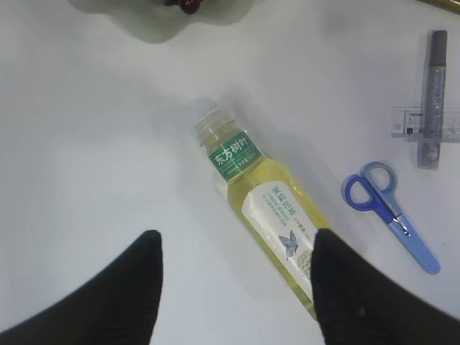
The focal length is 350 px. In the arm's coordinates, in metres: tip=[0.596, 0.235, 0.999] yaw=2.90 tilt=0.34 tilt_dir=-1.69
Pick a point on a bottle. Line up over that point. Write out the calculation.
Bottle: pixel (262, 204)
Where the gripper would land: (243, 193)
Error right in the picture ≈ 0.016 m
Error up in the picture ≈ -0.008 m
Picture right, in the arm's axes = (cos(yaw), sin(yaw)) = (cos(2.90), sin(2.90)) = (-0.971, 0.239)
Picture up, in the arm's axes = (-sin(yaw), cos(yaw)) = (-0.239, -0.971)
Move = error right × picture right + error up × picture up = 0.016 × (-0.971, 0.239) + (-0.008) × (-0.239, -0.971) = (-0.014, 0.012) m
New position = tip + move = (0.596, 0.235) + (-0.014, 0.012) = (0.582, 0.247) m
Distance to move = √((-0.014)² + 0.012²) = 0.018 m
Lined up before the move (within 0.02 m)? 0.018 < 0.02, so yes
